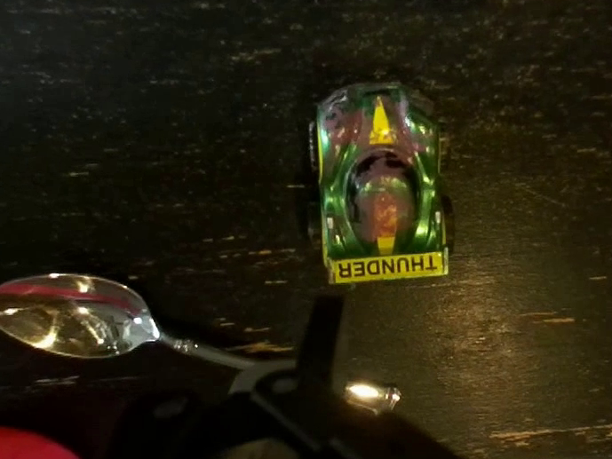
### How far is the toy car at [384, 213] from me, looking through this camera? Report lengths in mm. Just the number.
262

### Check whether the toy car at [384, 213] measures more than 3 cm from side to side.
Yes.

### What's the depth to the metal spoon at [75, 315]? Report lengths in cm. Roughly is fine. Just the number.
29

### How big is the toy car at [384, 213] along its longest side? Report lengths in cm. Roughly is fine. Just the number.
8

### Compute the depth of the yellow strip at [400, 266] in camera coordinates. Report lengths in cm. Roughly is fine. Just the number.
27

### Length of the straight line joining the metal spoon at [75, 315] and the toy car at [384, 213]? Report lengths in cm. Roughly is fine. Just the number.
15

